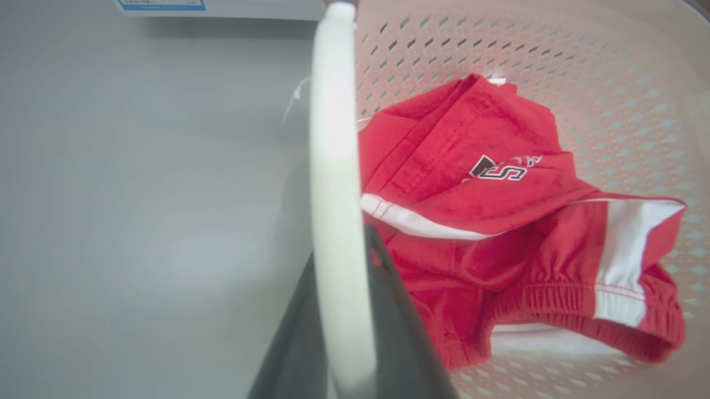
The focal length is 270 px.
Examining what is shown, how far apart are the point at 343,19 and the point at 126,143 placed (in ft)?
0.662

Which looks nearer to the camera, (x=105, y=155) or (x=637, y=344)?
(x=637, y=344)

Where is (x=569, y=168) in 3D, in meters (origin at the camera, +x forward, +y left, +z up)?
(0.189, -0.150, 0.030)

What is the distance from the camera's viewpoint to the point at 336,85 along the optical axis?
2.51 inches

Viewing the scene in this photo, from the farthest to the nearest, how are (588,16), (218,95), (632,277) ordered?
1. (218,95)
2. (588,16)
3. (632,277)

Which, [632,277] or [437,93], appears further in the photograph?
[437,93]

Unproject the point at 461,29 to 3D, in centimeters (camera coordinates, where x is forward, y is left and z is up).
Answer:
(15.8, -6.2, 10.8)

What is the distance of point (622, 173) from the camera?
23.2cm

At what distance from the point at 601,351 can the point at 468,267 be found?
0.096 metres

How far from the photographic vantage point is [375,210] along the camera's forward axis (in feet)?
0.564

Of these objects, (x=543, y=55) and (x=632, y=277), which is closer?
(x=632, y=277)

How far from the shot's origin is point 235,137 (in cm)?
21.1

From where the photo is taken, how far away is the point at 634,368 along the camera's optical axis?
0.486 ft

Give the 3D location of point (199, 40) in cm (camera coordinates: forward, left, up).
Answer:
(21.1, 12.7, 13.7)

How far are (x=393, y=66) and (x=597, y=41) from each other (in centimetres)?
15.3

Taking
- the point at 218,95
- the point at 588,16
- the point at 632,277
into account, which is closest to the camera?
the point at 632,277

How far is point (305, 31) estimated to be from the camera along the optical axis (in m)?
0.235

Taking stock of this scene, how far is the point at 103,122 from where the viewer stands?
0.188m

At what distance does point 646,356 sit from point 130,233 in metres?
0.336

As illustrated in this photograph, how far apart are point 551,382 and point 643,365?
0.057m

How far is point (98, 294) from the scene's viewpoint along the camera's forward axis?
0.576ft

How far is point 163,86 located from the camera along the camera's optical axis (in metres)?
0.201

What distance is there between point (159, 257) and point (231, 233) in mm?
51
